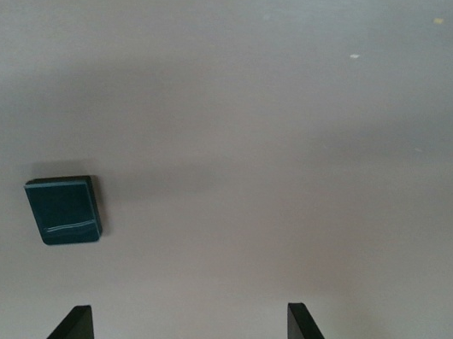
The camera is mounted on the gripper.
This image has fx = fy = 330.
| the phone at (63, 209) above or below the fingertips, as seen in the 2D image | Above |
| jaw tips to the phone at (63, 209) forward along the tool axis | 21.8cm |
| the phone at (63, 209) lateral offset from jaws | Left: 15.8cm |
